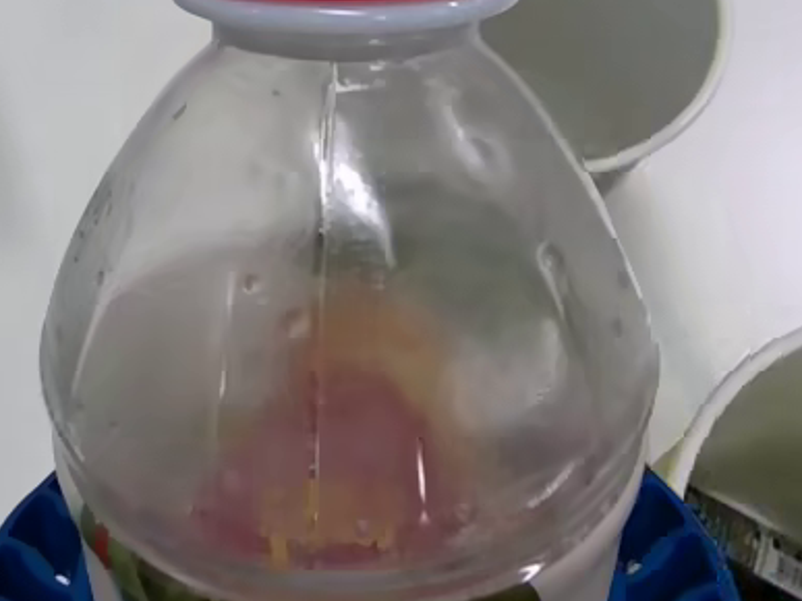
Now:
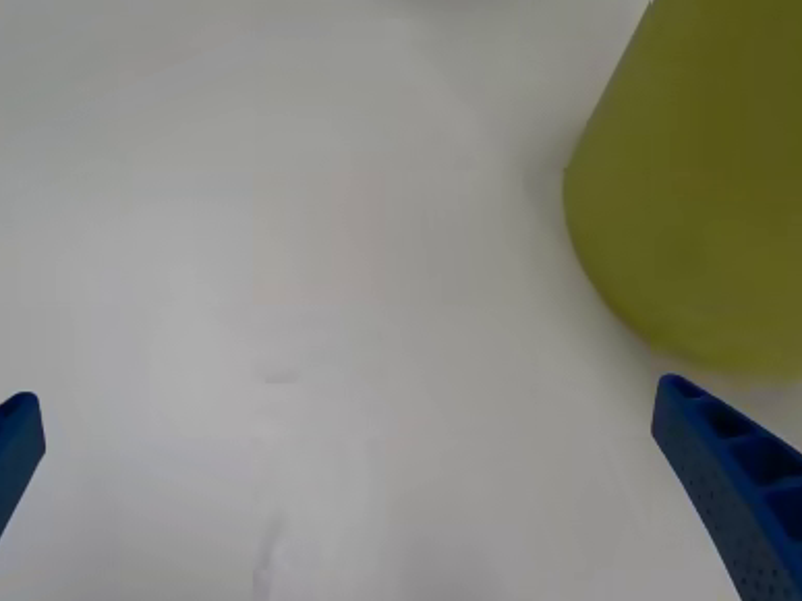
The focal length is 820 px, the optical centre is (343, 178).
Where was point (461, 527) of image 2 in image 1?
out of view
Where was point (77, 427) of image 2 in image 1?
out of view
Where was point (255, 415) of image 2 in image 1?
out of view
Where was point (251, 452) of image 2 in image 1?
out of view
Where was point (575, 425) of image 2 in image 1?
out of view
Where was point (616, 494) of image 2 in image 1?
out of view
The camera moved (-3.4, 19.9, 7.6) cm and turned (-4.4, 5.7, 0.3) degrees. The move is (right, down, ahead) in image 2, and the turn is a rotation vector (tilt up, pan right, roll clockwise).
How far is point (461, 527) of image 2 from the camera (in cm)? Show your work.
Match in image 1: out of view, so can't triangulate
Depth ≈ 32.2 cm
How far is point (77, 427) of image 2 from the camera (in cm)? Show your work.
Match in image 1: out of view, so can't triangulate
Depth ≈ 31.6 cm
